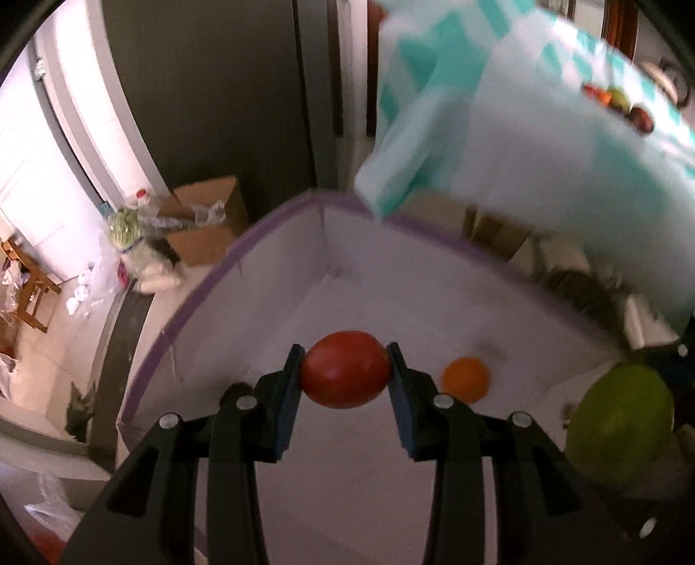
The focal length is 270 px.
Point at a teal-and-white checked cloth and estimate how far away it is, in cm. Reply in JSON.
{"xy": [486, 116], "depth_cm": 8.0}
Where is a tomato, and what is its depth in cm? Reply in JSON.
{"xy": [346, 369], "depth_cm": 9.5}
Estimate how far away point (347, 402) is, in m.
0.097
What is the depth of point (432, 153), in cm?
11.0
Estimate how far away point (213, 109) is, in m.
0.543
